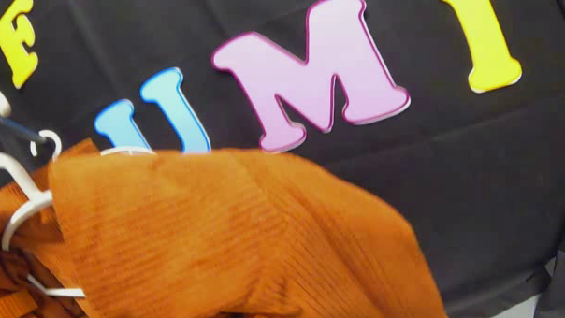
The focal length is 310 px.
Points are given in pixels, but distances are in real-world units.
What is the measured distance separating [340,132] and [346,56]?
192 mm

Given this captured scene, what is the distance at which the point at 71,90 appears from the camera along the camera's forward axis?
0.700 meters

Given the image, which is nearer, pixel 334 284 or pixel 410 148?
pixel 334 284

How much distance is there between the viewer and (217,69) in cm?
64.5

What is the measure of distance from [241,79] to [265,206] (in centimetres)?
57.5

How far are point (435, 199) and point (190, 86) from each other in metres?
0.701

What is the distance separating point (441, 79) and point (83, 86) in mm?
923

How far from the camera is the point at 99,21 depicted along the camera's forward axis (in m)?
0.611

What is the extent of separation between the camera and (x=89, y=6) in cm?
59.1

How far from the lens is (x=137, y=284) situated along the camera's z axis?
10.2cm

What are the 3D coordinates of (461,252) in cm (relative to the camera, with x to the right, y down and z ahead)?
(60.2, 32.3, 80.9)

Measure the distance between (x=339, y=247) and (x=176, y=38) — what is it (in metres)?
0.671

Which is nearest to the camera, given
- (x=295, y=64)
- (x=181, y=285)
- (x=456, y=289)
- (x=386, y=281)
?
(x=181, y=285)

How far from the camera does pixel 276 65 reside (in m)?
0.625

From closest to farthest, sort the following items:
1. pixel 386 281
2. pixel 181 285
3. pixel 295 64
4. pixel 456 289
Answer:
1. pixel 181 285
2. pixel 386 281
3. pixel 295 64
4. pixel 456 289

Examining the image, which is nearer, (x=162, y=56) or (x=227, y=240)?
(x=227, y=240)

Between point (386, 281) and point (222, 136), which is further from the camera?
point (222, 136)

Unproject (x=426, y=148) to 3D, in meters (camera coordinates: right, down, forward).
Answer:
(0.346, -0.032, 0.659)

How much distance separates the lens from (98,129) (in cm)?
75.0

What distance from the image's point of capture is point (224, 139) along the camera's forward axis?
28.37 inches

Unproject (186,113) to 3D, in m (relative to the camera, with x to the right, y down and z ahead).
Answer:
(-0.232, -0.129, 0.701)

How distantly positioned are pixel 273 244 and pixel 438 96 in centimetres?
63.1

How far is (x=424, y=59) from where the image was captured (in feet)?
1.872
